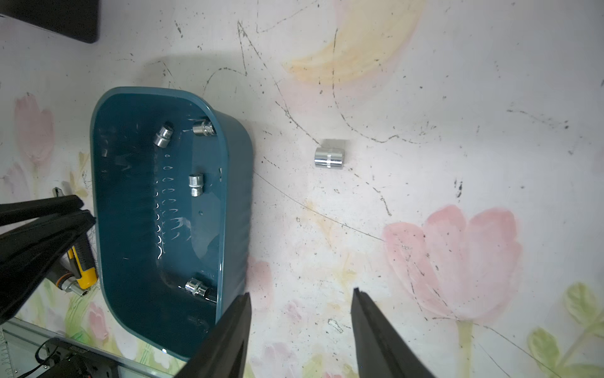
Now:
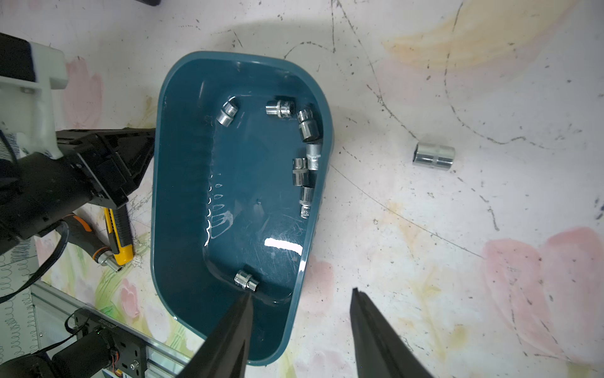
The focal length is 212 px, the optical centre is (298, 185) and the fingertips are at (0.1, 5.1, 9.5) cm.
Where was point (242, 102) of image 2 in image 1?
[175, 125]
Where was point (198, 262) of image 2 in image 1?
[152, 276]
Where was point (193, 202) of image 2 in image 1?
[141, 220]
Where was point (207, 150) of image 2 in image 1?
[149, 171]
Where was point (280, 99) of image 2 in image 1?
[204, 120]
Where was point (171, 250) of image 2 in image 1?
[121, 268]
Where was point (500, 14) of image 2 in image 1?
[365, 36]
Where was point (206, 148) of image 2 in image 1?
[148, 169]
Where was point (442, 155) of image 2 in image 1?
[333, 157]
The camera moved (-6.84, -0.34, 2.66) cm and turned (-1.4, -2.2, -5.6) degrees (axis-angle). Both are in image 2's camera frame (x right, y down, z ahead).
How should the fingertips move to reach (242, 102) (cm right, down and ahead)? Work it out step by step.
Same point in image 1: (175, 125)
Lens distortion: small
Without the rotation = (175, 125) rotated by (1.4, 2.2, 5.6) degrees = (191, 109)
Shift in x = 191 - 242 = -51 px
Pixels from centre = 191 - 298 = -107 px
Depth = (focal length · move right - pixels from centre · move ahead) / shift = (212 · (-6.84) - (-107) · 2.66) / (-51) = (-1450.08 - (-284.62)) / (-51) = -1165.46 / (-51) = 22.9 cm
Right of the camera ≈ -6.2 cm
Down from the camera ≈ -8.4 cm
Offset = (right, down, depth) - fingertips = (-6.2, -8.4, 22.9) - (0.1, 5.1, 9.5) = (-6.3, -13.5, 13.4) cm
Would closing now pinch that exact spot? no
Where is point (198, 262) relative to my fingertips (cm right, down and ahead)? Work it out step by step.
Same point in image 1: (152, 276)
Lens distortion: small
Without the rotation = (152, 276) rotated by (1.4, 2.2, 5.6) degrees = (157, 254)
Shift in x = 157 - 198 = -41 px
Pixels from centre = 157 - 298 = -141 px
Depth = (focal length · move right - pixels from centre · move ahead) / shift = (212 · (-6.84) - (-141) · 2.66) / (-41) = (-1450.08 - (-375.06)) / (-41) = -1075.02 / (-41) = 26.2 cm
Right of the camera ≈ -12.4 cm
Down from the camera ≈ 9.0 cm
Offset = (right, down, depth) - fingertips = (-12.4, 9.0, 26.2) - (0.1, 5.1, 9.5) = (-12.5, 3.9, 16.7) cm
Would closing now pinch that exact spot? no
